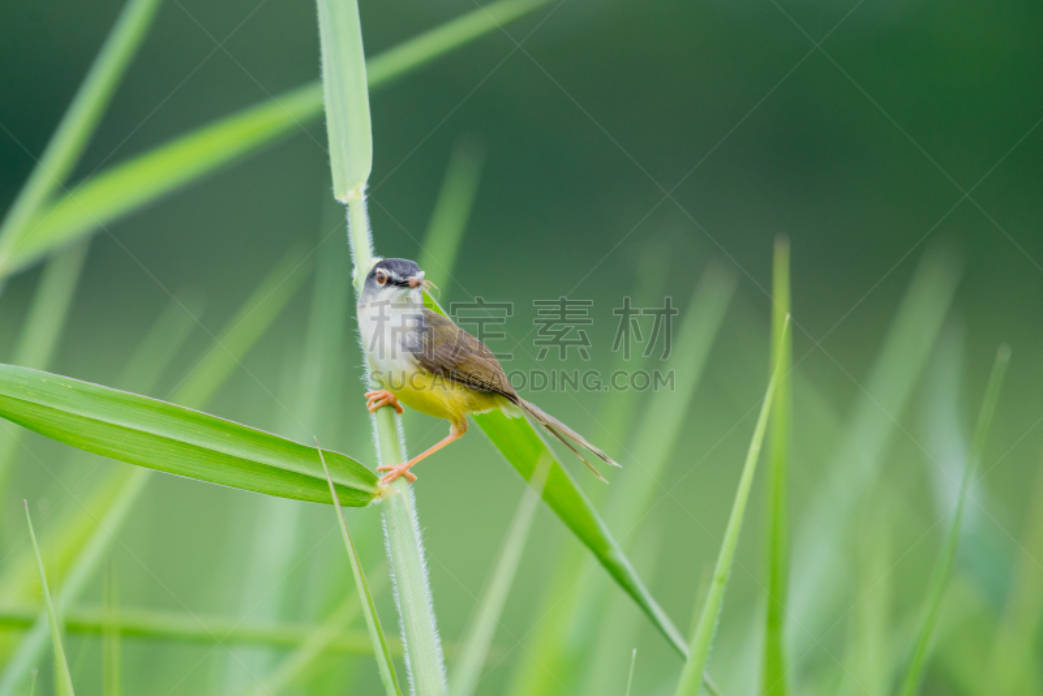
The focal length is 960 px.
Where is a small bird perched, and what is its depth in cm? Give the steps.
Location: (437, 362)
Endpoints: (359, 297), (601, 477)
Apparent size = √((601 − 359)² + (477 − 297)²) = 302 px
True size ≈ 12.3 cm
Distance = focal length × true size ÷ apparent size = 960 × 12.3 ÷ 302 = 39.1 cm
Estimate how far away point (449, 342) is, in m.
0.406
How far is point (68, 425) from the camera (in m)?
0.246
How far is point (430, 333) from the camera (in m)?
0.407
